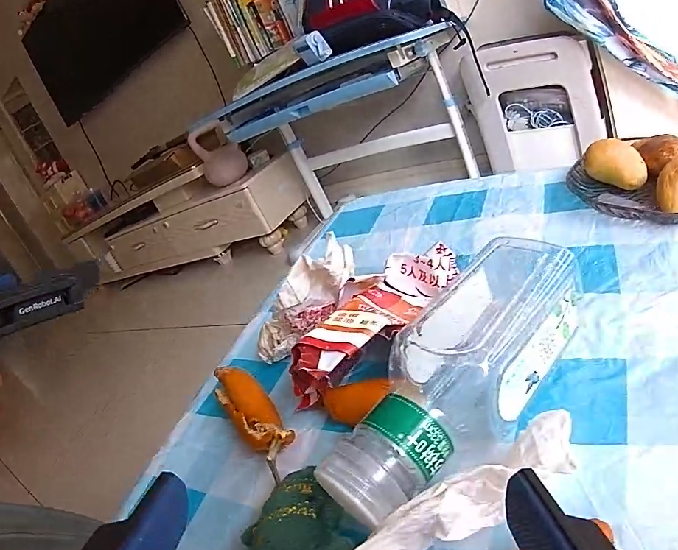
Q1. Compute the depth of the surface at (441, 118) in camera coordinates.
A1. About 1.46 m.

Q2. Determine the distance from the surface at (441, 118) to the surface at (623, 79).
A2. About 0.65 m.

Q3. Compute the depth of the surface at (207, 384) in camera coordinates.
A3. About 0.33 m.

